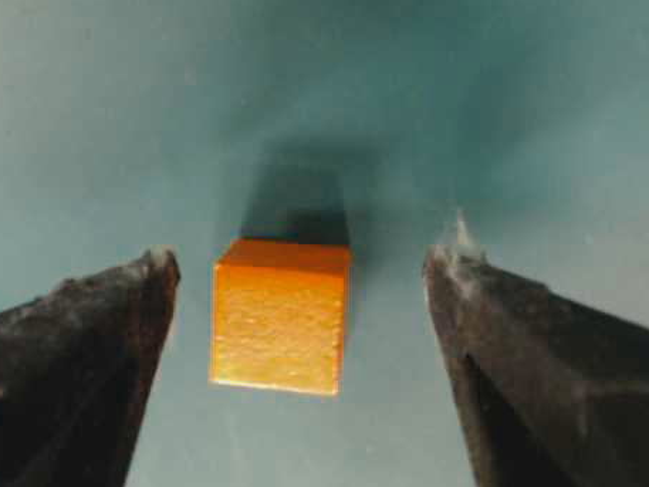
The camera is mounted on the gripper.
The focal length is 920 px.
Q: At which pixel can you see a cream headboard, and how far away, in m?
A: Not found.
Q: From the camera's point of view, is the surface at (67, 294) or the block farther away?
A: The block.
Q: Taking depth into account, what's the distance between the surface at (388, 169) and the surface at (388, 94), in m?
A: 0.016 meters.
